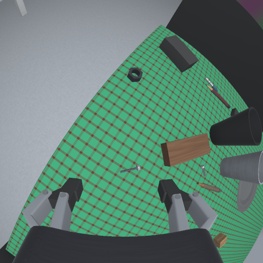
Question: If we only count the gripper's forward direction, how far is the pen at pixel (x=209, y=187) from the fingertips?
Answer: 9.8 cm

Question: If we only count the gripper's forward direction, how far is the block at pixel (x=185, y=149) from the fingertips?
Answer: 11.3 cm

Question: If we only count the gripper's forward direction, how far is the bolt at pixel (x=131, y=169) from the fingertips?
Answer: 9.6 cm

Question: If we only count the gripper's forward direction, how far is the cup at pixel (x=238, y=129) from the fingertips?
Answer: 8.4 cm

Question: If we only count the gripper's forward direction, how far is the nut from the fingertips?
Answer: 18.1 cm

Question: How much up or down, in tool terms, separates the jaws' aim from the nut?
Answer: up by 11.3 cm

